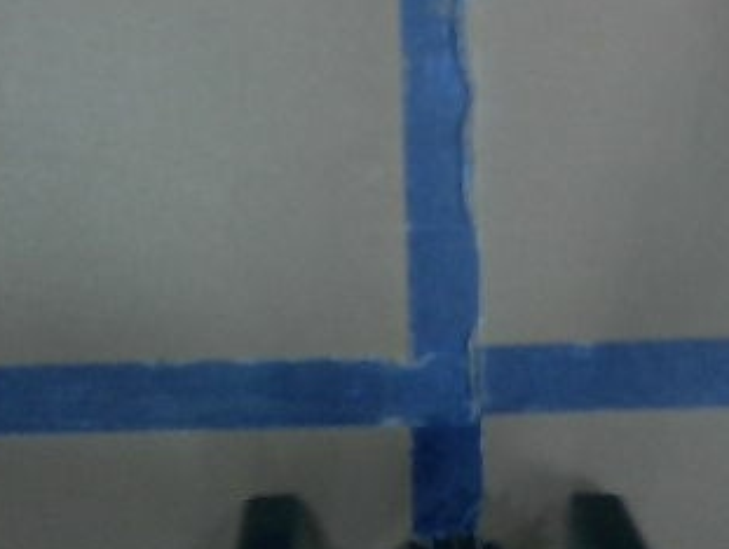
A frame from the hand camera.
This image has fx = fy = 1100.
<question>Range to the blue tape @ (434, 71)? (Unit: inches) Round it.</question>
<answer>Looks like 6 inches.</answer>
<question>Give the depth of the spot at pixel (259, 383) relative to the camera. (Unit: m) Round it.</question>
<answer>Maybe 0.16 meters.</answer>
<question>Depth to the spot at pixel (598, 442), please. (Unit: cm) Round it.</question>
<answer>About 16 centimeters from the camera.</answer>
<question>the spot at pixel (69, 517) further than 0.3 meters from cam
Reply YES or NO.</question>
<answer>NO</answer>
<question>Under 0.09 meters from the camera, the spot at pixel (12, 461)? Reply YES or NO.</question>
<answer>NO</answer>
